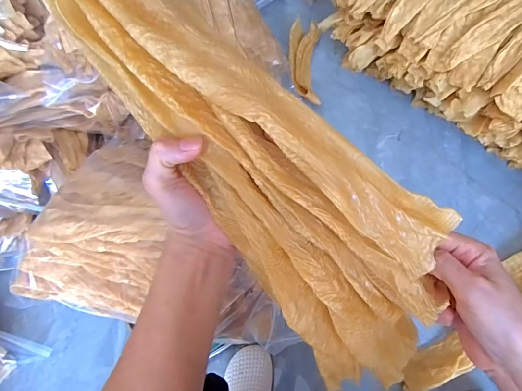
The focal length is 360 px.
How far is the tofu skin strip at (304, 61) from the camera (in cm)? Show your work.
Edges: (312, 23), (311, 103)
True size ≈ 24.6 cm
Apparent size = √((312 − 311)² + (103 − 23)²) = 80 px
Distance from the camera = focal length × true size ÷ apparent size = 360 × 24.6 ÷ 80 = 110.7 cm
